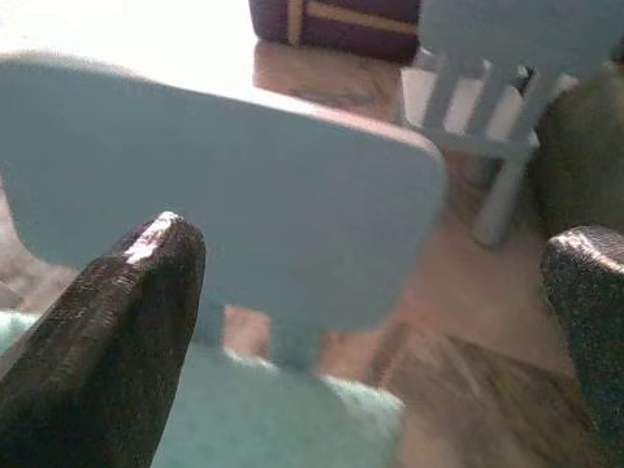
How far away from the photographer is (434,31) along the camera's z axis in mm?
937

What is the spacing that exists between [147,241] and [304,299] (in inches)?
15.28

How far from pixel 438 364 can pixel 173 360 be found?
3.272ft

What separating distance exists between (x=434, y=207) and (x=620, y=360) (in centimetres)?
33.0

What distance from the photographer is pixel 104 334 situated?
2.51 inches

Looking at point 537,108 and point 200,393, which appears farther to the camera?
point 537,108

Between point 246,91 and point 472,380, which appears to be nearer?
point 246,91

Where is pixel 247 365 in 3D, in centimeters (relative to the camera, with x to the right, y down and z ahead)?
(-5.4, 11.2, 45.2)

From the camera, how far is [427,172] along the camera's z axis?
1.280 feet

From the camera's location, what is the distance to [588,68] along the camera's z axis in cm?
95.7

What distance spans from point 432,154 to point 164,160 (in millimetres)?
209

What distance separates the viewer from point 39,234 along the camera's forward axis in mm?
478

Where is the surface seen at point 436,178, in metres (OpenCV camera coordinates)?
(0.094, -0.042, 0.391)

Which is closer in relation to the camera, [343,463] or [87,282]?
[87,282]

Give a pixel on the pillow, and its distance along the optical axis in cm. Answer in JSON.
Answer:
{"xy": [241, 458], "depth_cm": 37.8}

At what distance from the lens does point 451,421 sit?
0.937 m

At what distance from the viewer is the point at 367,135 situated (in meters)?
0.386

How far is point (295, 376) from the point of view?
458 mm
